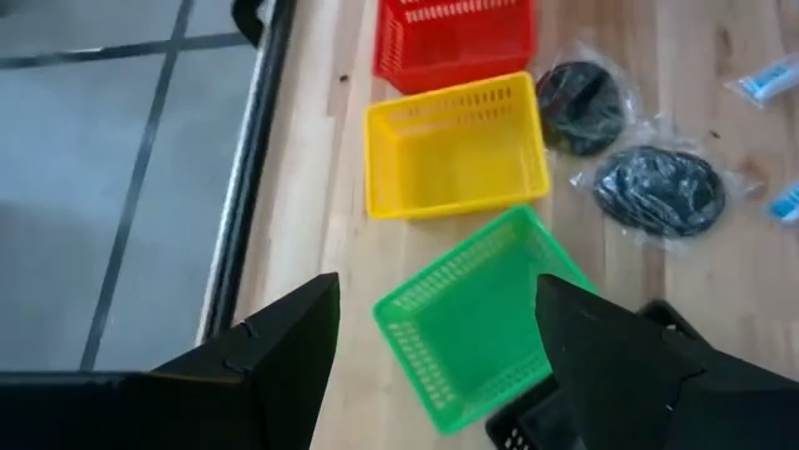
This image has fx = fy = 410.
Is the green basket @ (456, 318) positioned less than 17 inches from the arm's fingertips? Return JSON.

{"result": true}

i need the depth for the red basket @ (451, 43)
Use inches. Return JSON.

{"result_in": 17.2}

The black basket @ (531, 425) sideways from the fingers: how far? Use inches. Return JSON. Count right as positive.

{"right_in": 3.7}

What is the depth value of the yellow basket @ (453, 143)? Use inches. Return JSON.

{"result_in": 15.9}

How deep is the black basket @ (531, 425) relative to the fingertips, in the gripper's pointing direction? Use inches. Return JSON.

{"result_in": 6.1}

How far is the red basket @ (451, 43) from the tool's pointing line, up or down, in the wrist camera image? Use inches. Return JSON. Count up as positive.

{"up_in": 3.8}

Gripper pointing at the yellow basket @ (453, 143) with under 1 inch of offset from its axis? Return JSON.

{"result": false}

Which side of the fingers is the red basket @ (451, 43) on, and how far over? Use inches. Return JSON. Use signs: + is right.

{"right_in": 1.6}

